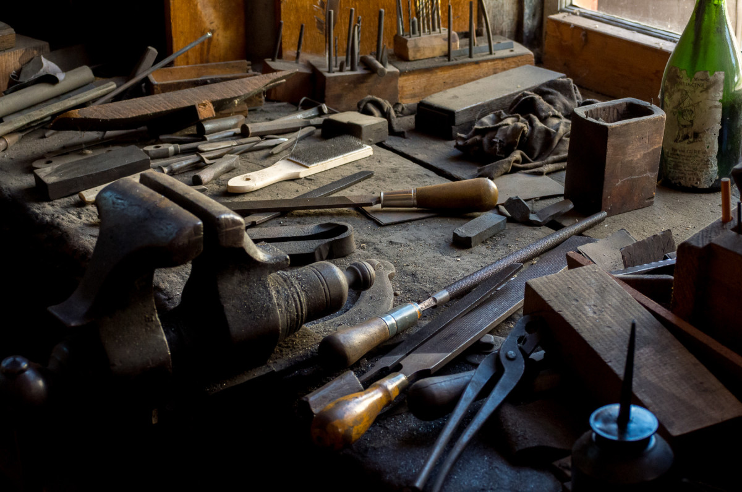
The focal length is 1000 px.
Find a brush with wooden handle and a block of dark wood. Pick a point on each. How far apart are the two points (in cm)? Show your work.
Brush with wooden handle: pixel (303, 163), depth ≈ 116.7 cm
Block of dark wood: pixel (166, 104), depth ≈ 124.2 cm
Gap across the image ≈ 19.3 cm
Depth gap = 124.2 - 116.7 = 7.5 cm
Straight-line distance = √(gap across the image² + depth gap²) = √(19.3² + 7.5²) = 20.7 cm
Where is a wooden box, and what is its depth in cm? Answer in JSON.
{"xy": [475, 100], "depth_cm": 132.5}
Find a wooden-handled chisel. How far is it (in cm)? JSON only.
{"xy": [400, 198], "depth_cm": 106.4}
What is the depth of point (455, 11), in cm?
162.9
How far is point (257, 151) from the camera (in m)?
1.243
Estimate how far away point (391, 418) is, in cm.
80.0
